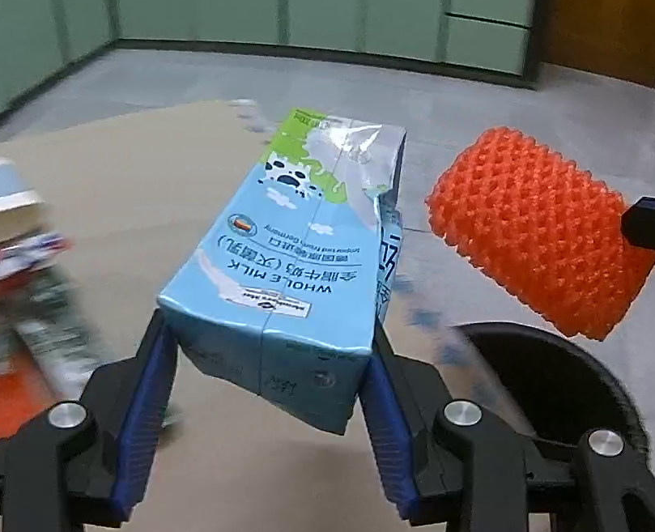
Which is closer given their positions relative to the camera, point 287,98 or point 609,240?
point 609,240

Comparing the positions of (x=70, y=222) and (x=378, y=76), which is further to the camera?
(x=378, y=76)

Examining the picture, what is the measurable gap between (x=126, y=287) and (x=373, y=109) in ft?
5.084

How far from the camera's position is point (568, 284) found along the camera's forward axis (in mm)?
203

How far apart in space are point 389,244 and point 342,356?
2.37 inches

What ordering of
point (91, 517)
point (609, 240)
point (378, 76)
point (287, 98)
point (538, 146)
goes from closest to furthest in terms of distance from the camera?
point (91, 517)
point (609, 240)
point (538, 146)
point (287, 98)
point (378, 76)

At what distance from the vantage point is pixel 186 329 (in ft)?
0.353

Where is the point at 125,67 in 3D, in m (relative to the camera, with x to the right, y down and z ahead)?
(-0.930, -0.906, 2.021)

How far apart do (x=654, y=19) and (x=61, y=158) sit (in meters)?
2.900

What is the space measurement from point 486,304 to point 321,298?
99.5 centimetres

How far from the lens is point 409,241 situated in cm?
119.2

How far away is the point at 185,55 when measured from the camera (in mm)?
2148

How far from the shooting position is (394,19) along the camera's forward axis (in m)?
1.929

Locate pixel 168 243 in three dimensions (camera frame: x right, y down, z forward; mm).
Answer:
(-125, -16, 378)

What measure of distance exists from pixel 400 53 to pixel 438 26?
8.57 inches

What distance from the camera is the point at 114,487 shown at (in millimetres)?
65

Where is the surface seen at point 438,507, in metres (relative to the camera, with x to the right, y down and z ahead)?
(0.018, 0.038, 0.070)

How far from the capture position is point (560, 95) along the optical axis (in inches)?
78.61

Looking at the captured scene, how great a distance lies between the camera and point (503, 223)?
21.4cm

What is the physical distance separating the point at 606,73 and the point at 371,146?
9.340 feet

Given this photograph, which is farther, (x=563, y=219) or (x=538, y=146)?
(x=538, y=146)

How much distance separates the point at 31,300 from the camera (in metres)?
0.269

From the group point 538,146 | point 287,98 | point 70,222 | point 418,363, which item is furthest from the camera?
point 287,98
